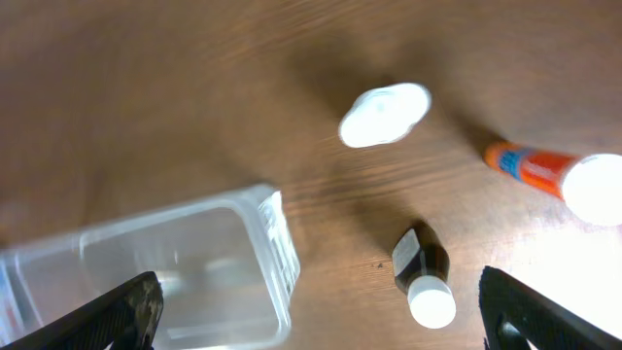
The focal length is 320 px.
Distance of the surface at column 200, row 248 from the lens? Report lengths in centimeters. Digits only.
37.6

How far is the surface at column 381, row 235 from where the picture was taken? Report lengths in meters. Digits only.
0.327

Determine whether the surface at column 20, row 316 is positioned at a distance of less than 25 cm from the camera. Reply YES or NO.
NO

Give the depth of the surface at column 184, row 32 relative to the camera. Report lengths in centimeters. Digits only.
33.2

